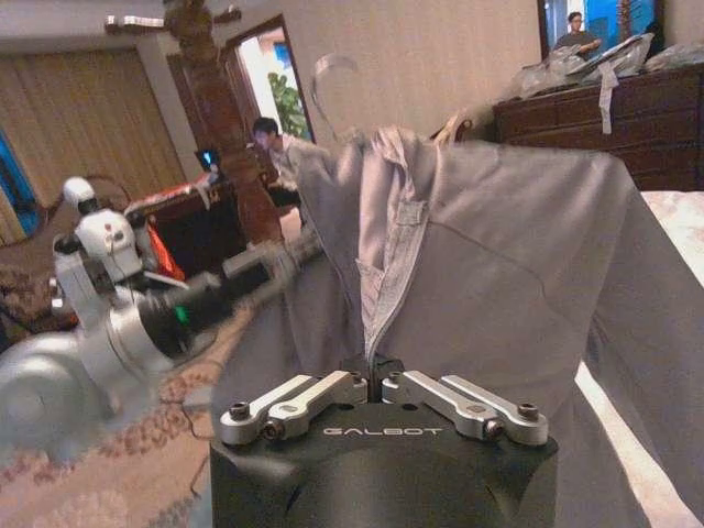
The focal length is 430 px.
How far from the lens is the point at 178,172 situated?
16.794ft

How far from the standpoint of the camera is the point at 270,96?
5.177 m

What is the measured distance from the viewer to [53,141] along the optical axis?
161.40 inches

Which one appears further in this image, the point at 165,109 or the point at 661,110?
the point at 165,109

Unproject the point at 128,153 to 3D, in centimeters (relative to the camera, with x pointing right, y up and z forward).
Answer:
(-236.6, 122.7, 463.5)

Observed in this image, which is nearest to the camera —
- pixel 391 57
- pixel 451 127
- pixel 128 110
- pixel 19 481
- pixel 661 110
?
pixel 19 481

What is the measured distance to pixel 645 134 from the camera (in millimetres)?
2527

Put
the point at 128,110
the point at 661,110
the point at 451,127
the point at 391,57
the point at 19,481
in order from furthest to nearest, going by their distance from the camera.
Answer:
the point at 128,110 → the point at 391,57 → the point at 451,127 → the point at 661,110 → the point at 19,481

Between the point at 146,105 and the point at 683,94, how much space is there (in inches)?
189.61

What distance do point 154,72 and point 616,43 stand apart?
429.4 centimetres

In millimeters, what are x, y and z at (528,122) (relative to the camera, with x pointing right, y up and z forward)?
(1224, 970, 2879)

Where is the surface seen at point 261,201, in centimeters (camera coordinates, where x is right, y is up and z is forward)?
(-18.0, 13.7, 90.9)

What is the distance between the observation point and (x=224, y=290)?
372mm

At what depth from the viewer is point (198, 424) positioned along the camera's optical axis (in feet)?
6.192

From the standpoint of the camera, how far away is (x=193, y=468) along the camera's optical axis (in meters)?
1.665

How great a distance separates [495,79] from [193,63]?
3.096 m

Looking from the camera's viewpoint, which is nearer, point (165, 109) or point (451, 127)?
point (451, 127)

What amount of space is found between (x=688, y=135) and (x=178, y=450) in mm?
3097

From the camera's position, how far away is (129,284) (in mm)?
2447

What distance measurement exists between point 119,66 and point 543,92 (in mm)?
4174

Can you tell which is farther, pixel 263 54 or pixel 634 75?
pixel 263 54

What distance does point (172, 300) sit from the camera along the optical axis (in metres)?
0.377

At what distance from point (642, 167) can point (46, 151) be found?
490.3cm
